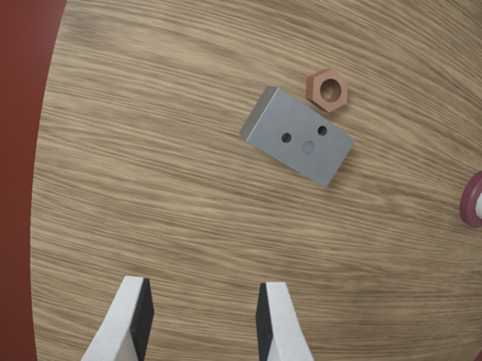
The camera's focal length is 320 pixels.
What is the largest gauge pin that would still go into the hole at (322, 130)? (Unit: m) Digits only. 0.010
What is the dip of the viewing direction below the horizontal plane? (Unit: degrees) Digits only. 69
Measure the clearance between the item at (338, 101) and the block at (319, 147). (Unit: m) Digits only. 0.010
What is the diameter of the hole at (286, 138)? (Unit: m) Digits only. 0.010
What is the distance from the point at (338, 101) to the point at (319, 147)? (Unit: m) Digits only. 0.056
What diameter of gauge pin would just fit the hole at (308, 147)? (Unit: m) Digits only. 0.013
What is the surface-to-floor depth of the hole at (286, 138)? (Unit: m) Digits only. 0.017
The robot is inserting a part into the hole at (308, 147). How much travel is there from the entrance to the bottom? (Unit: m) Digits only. 0.005
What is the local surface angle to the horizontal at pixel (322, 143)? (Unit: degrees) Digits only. 0
